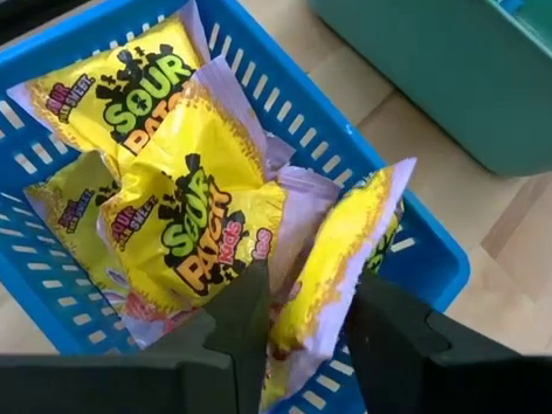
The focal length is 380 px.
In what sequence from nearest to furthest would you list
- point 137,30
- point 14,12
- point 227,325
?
point 227,325, point 137,30, point 14,12

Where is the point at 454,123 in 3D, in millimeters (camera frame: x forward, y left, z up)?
(202, -95, 44)

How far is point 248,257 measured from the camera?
0.12 meters

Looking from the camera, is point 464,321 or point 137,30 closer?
point 137,30

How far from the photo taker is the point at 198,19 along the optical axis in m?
0.14

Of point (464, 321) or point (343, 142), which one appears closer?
point (343, 142)

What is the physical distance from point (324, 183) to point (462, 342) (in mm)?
79

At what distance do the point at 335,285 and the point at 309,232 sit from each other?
3.6cm

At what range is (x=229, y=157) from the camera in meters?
0.12

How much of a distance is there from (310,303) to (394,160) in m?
0.14

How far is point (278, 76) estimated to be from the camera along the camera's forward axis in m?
0.14

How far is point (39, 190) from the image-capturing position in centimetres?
15.0

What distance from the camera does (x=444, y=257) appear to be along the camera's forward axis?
0.441 ft

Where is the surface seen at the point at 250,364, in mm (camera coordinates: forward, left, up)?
(72, 5, -30)

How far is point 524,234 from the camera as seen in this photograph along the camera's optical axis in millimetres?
215

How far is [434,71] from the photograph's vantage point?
183 mm

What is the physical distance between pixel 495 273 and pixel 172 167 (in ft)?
0.60

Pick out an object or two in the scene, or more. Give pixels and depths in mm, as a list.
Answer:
- yellow packet (344, 270): 89 mm
- yellow packets (187, 206): 108 mm
